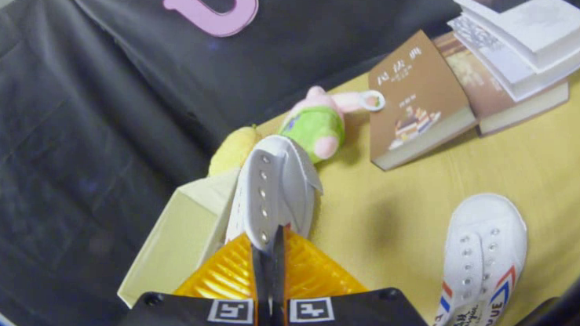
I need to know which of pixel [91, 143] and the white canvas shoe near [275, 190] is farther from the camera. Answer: Pixel [91, 143] is deeper.
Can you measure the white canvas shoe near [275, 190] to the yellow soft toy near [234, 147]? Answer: About 0.477 metres, straight-line.
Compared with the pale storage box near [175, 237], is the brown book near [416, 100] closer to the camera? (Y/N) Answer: Y
